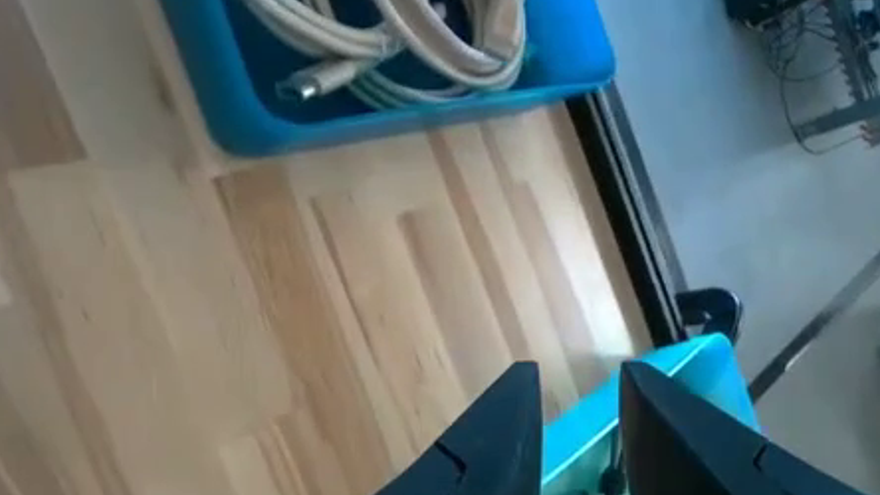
depth reading for the blue bin at (234, 56) = 25.5 cm
sideways offset of the blue bin at (234, 56) from fingertips = Left by 12.8 cm
